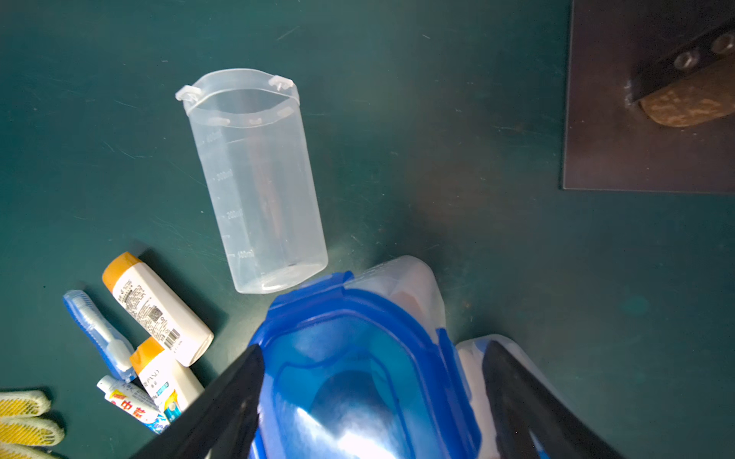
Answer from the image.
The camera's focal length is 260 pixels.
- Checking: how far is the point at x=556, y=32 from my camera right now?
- 0.210 metres.
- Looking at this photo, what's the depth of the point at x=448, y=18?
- About 0.220 metres.
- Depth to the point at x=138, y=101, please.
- Estimated at 0.263 metres.
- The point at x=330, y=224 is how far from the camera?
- Around 0.239 metres.
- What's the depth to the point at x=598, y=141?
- Its depth is about 0.206 metres.
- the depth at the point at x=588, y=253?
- The point at x=588, y=253 sits about 0.211 metres away.
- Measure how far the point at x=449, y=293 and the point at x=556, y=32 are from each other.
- roughly 0.220 metres
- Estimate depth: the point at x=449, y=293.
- Approximately 0.227 metres.
